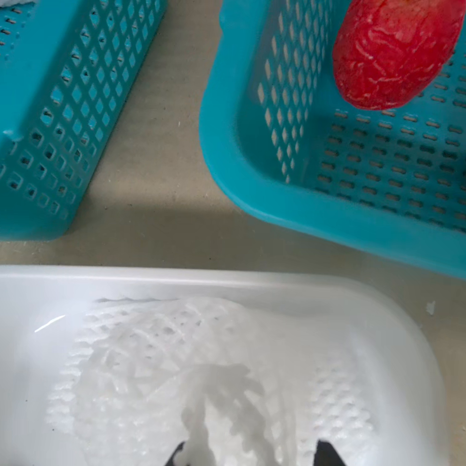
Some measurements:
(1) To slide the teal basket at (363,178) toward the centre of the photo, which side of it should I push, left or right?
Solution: right
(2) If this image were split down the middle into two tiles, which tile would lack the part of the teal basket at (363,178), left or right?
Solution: left
